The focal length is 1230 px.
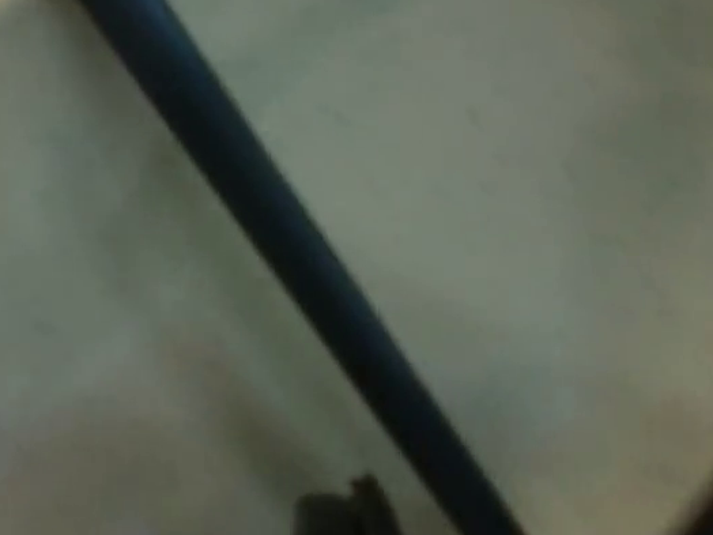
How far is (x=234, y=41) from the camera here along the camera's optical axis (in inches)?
4.72

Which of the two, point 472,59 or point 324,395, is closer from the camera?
point 472,59

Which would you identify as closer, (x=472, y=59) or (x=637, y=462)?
(x=472, y=59)

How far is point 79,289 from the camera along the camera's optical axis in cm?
13.7

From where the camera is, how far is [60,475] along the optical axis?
15.0cm

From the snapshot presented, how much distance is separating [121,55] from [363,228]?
40 millimetres

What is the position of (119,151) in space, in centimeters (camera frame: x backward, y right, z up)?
(-12.7, -2.5, 1.2)

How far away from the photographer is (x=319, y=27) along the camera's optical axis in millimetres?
121

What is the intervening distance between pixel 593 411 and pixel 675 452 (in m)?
0.011

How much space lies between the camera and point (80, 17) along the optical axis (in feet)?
0.373

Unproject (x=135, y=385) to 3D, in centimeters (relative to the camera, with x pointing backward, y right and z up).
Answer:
(-14.9, -2.7, -1.5)

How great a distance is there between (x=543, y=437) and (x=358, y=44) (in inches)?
2.37

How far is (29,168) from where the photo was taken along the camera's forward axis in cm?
12.3

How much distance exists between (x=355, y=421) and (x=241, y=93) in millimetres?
54

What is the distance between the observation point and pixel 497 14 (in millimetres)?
124

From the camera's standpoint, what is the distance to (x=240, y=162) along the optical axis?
12.1cm

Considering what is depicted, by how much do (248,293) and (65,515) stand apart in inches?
1.48

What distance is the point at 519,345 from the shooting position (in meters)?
0.152

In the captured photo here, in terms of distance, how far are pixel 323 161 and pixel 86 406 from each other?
0.141ft

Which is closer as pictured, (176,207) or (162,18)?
(162,18)

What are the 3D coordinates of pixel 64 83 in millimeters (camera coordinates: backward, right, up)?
(-118, -28, 18)
